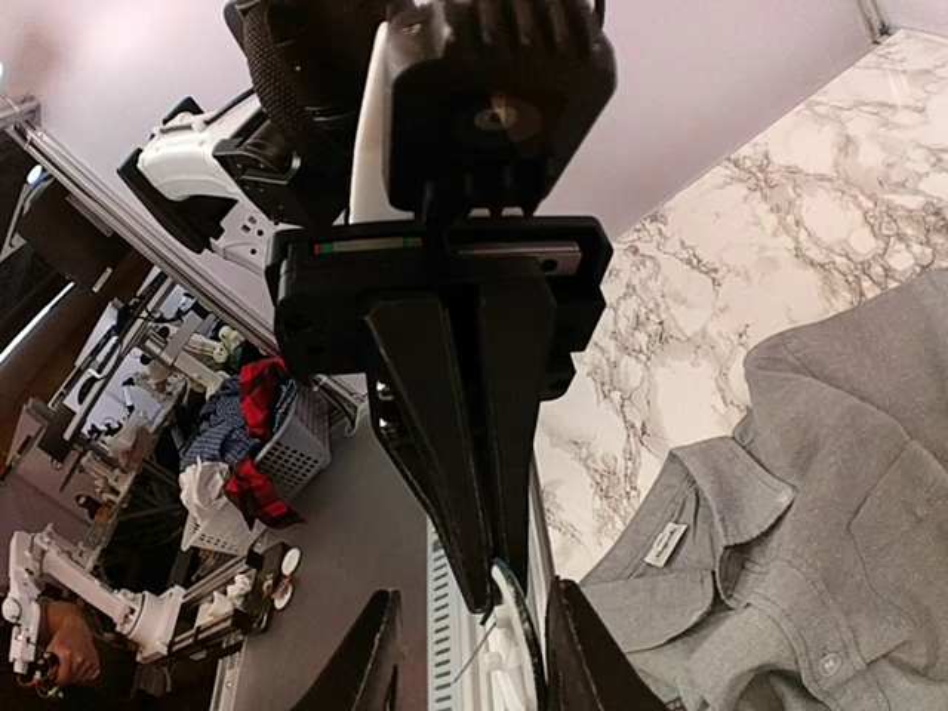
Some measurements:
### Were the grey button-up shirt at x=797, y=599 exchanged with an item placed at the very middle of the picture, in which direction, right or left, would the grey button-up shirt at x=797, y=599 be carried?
left

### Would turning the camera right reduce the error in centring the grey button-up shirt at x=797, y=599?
yes

